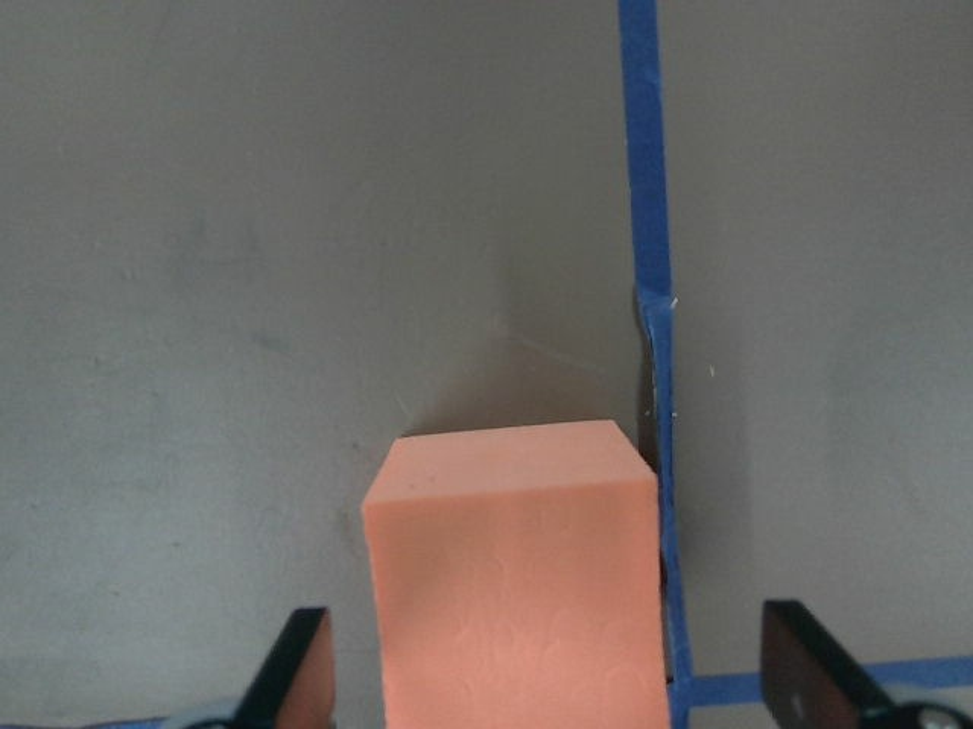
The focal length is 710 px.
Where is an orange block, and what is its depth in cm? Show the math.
Pixel: (511, 535)
Opposite edges: (374, 587), (659, 573)
Apparent size = √((659 − 374)² + (587 − 573)²) = 285 px
Physical size ≈ 5.9 cm
Distance from the camera = focal length × physical size / apparent size = 710 × 5.9 / 285 = 14.7 cm
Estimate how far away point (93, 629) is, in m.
0.212
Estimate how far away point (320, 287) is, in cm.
19.6
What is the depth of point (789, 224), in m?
0.192
